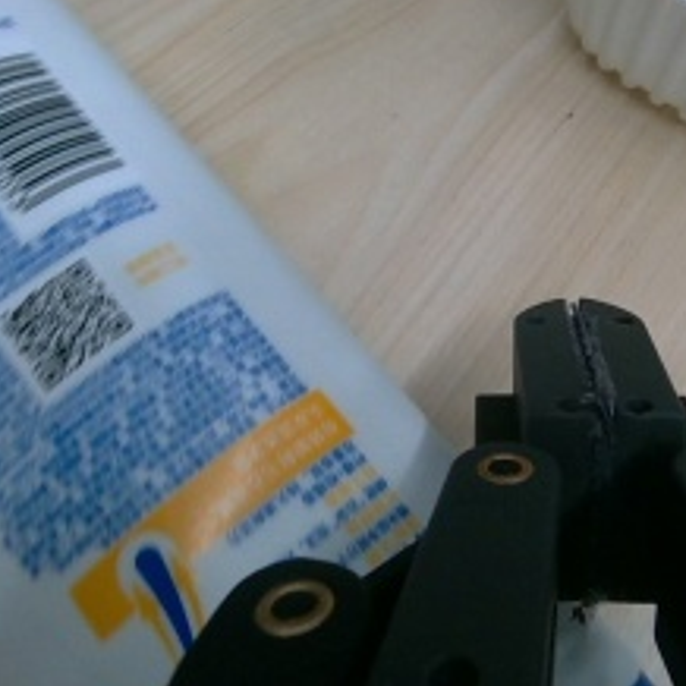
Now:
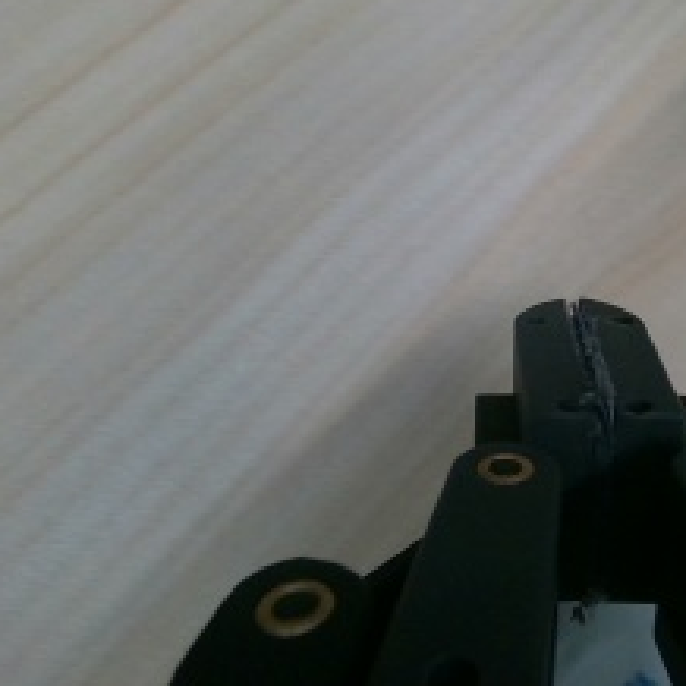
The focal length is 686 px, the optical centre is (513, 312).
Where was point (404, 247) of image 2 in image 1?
[112, 33]
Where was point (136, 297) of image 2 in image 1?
out of view
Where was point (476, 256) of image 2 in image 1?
[178, 39]
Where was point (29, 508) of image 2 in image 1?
out of view
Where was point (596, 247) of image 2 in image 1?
[289, 33]
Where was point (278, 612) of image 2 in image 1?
on the gripper
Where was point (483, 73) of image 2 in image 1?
out of view
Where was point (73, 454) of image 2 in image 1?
out of view
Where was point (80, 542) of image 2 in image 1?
out of view
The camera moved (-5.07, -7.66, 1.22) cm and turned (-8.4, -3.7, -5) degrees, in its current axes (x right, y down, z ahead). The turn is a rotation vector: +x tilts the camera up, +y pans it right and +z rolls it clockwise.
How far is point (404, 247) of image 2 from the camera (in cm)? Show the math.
Same point in image 1: (112, 33)
Lens distortion: small
Without the rotation = (112, 33) rotated by (8.4, 3.7, 5) degrees = (172, -115)
Parallax in y = -115 − 247 = -362 px
Pixels from centre = -115 − 312 = -427 px
Depth = (focal length × move down − pixels from centre × move ahead) ÷ parallax = (686 × (-7.66) − (-427) × 1.22) ÷ (-362) = (-5254.76 − (-520.94)) ÷ (-362) = -4733.82 ÷ (-362) = 13.1 cm
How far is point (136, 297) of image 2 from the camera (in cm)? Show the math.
Same point in image 1: out of view, so can't triangulate
Estimated depth ≈ 12.1 cm
